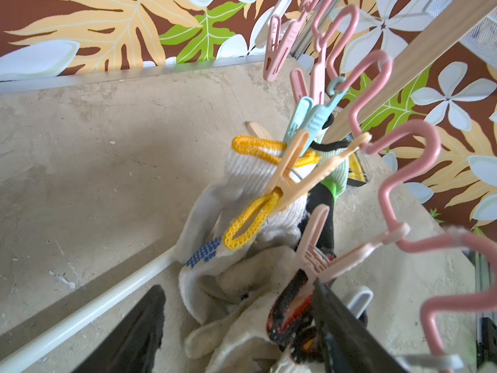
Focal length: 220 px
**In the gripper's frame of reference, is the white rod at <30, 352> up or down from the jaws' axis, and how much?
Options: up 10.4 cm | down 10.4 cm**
down 10.4 cm

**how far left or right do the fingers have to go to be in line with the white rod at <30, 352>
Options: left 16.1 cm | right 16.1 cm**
left 16.1 cm

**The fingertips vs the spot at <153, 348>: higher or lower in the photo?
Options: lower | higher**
higher

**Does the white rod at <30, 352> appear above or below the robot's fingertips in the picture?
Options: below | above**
below

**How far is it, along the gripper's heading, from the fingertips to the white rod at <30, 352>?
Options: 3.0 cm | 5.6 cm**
3.0 cm

